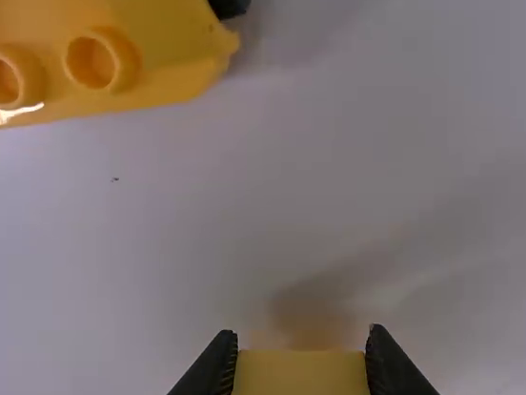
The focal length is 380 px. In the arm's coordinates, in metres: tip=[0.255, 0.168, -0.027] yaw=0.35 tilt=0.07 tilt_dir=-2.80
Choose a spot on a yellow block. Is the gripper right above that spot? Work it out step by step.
Yellow block: at (289, 393)
Where the gripper would land: (300, 349)
Error right in the picture ≈ -0.001 m
Error up in the picture ≈ 0.000 m
Picture right, in the arm's axes = (cos(yaw), sin(yaw)) = (cos(0.35), sin(0.35)) = (0.939, 0.343)
Picture up, in the arm's axes = (-sin(yaw), cos(yaw)) = (-0.343, 0.939)
Move = error right × picture right + error up × picture up = -0.001 × (0.939, 0.343) + 0.000 × (-0.343, 0.939) = (-0.001, 0.000) m
Goal = tip + move = (0.255, 0.168) + (-0.001, 0.000) = (0.254, 0.168) m
Length of the move = √((-0.001)² + 0.000²) = 0.001 m
Lined up (within 0.02 m)? 0.001 < 0.02, so yes
